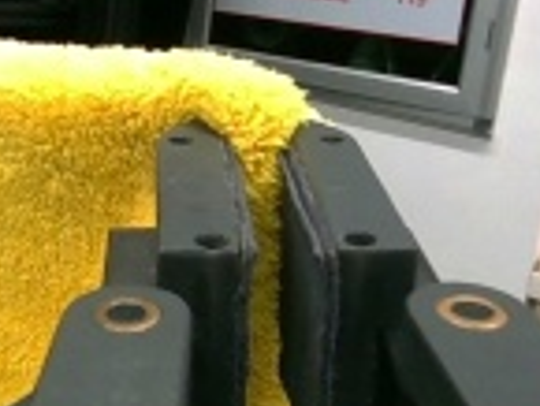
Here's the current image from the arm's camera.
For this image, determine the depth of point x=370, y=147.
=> 1.404 m.
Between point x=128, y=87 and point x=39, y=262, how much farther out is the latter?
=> 0.023 m.
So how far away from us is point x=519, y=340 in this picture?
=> 0.070 m.
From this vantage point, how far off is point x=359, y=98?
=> 1.392 m.
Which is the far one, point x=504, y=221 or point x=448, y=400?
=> Point x=504, y=221.
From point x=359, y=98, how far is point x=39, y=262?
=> 1.275 m.
